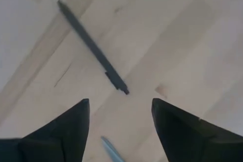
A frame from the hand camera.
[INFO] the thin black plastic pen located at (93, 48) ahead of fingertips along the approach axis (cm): 11.3
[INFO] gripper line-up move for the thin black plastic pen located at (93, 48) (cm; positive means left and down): [2.4, -2.3]
